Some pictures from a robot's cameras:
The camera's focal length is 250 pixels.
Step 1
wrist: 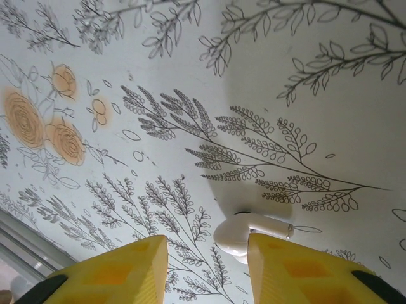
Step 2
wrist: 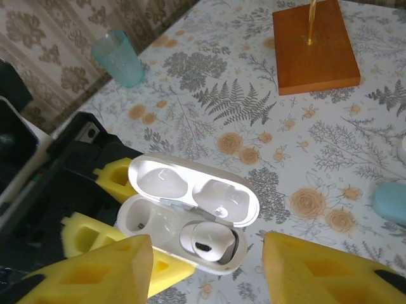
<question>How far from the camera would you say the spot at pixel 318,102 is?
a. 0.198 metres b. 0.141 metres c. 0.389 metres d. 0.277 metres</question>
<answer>c</answer>
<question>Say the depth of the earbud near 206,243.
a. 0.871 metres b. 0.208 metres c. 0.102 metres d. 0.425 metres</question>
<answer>c</answer>
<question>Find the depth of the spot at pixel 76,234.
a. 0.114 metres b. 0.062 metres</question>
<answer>a</answer>
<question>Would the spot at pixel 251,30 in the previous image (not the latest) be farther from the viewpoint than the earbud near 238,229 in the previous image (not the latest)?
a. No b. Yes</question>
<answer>a</answer>
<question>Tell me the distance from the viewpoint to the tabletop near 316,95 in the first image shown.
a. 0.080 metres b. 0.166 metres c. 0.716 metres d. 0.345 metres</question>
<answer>a</answer>
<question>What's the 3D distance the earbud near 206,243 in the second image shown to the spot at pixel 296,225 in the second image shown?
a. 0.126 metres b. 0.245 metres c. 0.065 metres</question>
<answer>b</answer>
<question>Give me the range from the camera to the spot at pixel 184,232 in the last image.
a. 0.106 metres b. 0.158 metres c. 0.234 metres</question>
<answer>a</answer>
